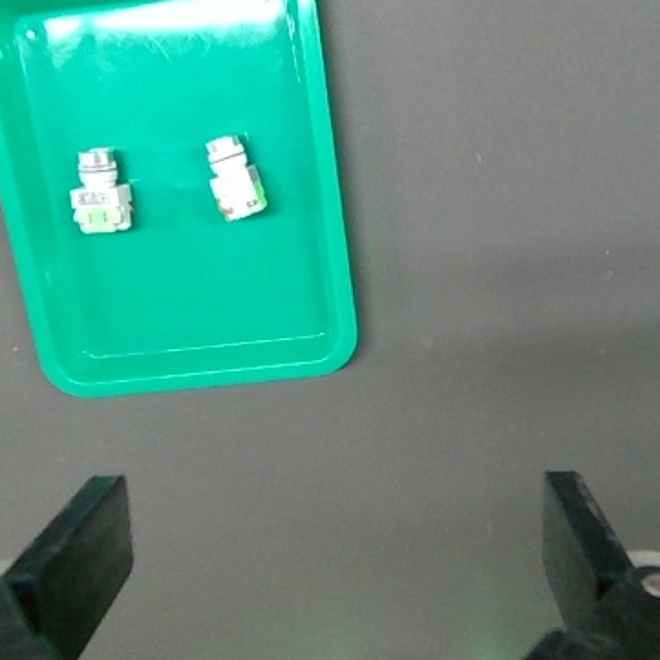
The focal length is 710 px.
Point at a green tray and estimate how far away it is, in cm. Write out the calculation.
Location: (156, 57)
Edge pixels: (0, 195), (334, 154)
Apparent size = sqrt((334 - 0)^2 + (195 - 154)^2) = 337 px
Actual size: about 26.2 cm
Distance from the camera = focal length * actual size / apparent size = 710 * 26.2 / 337 = 55.2 cm
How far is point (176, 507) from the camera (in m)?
0.65
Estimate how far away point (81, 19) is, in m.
0.54
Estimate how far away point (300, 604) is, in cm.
66.9
